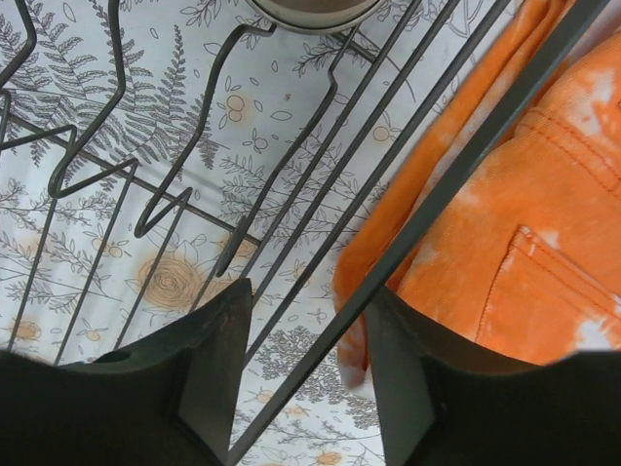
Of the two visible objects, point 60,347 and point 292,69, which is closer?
point 292,69

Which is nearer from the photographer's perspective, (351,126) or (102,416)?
(102,416)

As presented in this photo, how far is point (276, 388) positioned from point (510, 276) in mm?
190

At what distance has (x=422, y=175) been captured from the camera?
20.9 centimetres

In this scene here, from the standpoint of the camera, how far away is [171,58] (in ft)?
0.623

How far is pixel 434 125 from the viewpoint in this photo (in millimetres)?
201

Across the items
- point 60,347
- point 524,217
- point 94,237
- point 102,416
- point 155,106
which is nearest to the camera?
point 102,416

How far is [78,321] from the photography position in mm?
264

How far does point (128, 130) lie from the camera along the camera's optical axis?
206mm

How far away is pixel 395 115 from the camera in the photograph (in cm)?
20.2

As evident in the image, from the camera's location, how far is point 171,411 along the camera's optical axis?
0.065 m

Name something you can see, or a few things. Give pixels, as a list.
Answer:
- dish rack [437,194]

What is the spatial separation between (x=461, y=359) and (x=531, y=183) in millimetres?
128

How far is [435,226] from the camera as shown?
0.179 m

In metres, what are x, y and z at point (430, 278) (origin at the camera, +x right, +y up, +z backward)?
(0.055, -0.021, -0.174)

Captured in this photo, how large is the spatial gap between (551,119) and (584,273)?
8.9 cm

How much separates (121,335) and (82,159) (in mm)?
128

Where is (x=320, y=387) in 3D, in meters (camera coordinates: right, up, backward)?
(0.007, -0.118, -0.291)
